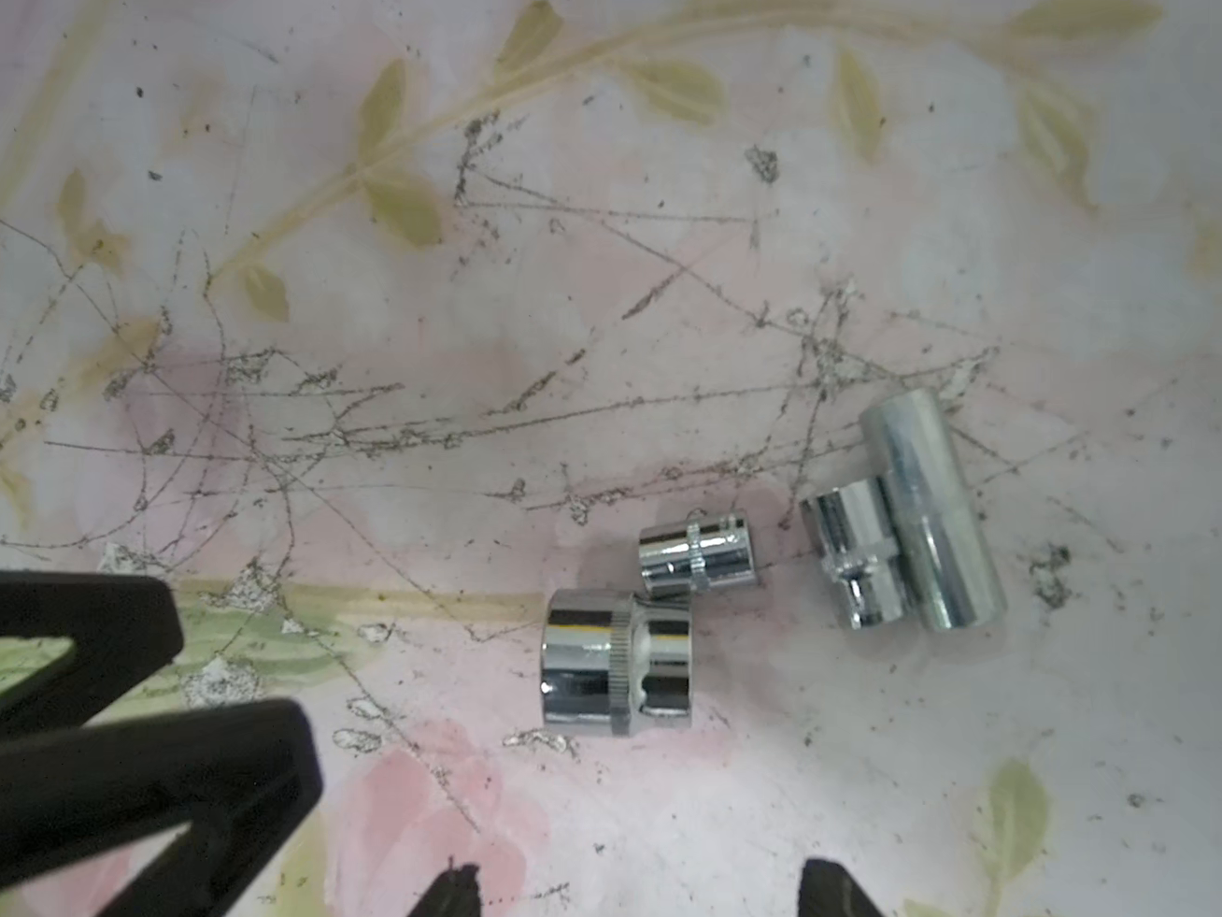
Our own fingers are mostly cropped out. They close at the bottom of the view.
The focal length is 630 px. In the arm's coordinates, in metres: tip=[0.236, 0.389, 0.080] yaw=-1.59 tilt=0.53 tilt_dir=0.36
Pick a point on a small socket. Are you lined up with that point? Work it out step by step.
Small socket: pixel (702, 559)
Spot straight below the gripper: (692, 763)
Error right in the picture ≈ 0.004 m
Error up in the picture ≈ 0.048 m
Picture right, in the arm's axes = (cos(yaw), sin(yaw)) = (cos(-1.59), sin(-1.59)) = (-0.019, -1.000)
Picture up, in the arm's axes = (-sin(yaw), cos(yaw)) = (1.000, -0.019)
Move = error right * picture right + error up * picture up = 0.004 * (-0.019, -1.000) + 0.048 * (1.000, -0.019) = (0.048, -0.005) m
Target = tip + move = (0.236, 0.389) + (0.048, -0.005) = (0.284, 0.384) m
Length of the move = sqrt(0.048^2 + (-0.005)^2) = 0.048 m
Lined up (within 0.02 m)? 0.048 >= 0.02, so no
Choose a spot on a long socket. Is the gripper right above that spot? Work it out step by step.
Long socket: pixel (934, 517)
Spot straight below the gripper: (692, 763)
Error right in the picture ≈ 0.053 m
Error up in the picture ≈ 0.056 m
Picture right, in the arm's axes = (cos(yaw), sin(yaw)) = (cos(-1.59), sin(-1.59)) = (-0.019, -1.000)
Picture up, in the arm's axes = (-sin(yaw), cos(yaw)) = (1.000, -0.019)
Move = error right * picture right + error up * picture up = 0.053 * (-0.019, -1.000) + 0.056 * (1.000, -0.019) = (0.055, -0.054) m
Target = tip + move = (0.236, 0.389) + (0.055, -0.054) = (0.291, 0.335) m
Length of the move = sqrt(0.055^2 + (-0.054)^2) = 0.077 m
Lined up (within 0.02 m)? 0.077 >= 0.02, so no
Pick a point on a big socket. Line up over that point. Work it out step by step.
Big socket: pixel (618, 663)
Spot straight below the gripper: (692, 763)
Error right in the picture ≈ -0.012 m
Error up in the picture ≈ 0.028 m
Picture right, in the arm's axes = (cos(yaw), sin(yaw)) = (cos(-1.59), sin(-1.59)) = (-0.019, -1.000)
Picture up, in the arm's axes = (-sin(yaw), cos(yaw)) = (1.000, -0.019)
Move = error right * picture right + error up * picture up = -0.012 * (-0.019, -1.000) + 0.028 * (1.000, -0.019) = (0.028, 0.011) m
Target = tip + move = (0.236, 0.389) + (0.028, 0.011) = (0.264, 0.400) m
Length of the move = sqrt(0.028^2 + 0.011^2) = 0.030 m
Lined up to begin with (within 0.02 m)? 0.030 >= 0.02, so no
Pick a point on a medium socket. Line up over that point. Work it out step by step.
Medium socket: pixel (850, 555)
Spot straight below the gripper: (692, 763)
Error right in the picture ≈ 0.036 m
Error up in the picture ≈ 0.049 m
Picture right, in the arm's axes = (cos(yaw), sin(yaw)) = (cos(-1.59), sin(-1.59)) = (-0.019, -1.000)
Picture up, in the arm's axes = (-sin(yaw), cos(yaw)) = (1.000, -0.019)
Move = error right * picture right + error up * picture up = 0.036 * (-0.019, -1.000) + 0.049 * (1.000, -0.019) = (0.048, -0.037) m
Target = tip + move = (0.236, 0.389) + (0.048, -0.037) = (0.284, 0.352) m
Length of the move = sqrt(0.048^2 + (-0.037)^2) = 0.061 m
Lined up to begin with (within 0.02 m)? 0.061 >= 0.02, so no
